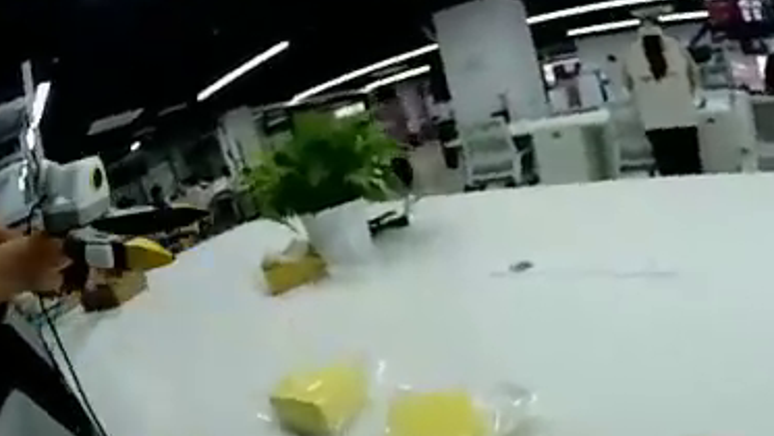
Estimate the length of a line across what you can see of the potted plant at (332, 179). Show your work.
Real span ≈ 26.7 cm
Opposite edges: (301, 221), (374, 123)
Apparent span = sqrt((374 - 301)^2 + (221 - 123)^2) = 122 px
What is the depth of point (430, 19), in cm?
527.8
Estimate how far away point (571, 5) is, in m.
5.332
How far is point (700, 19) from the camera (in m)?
5.046
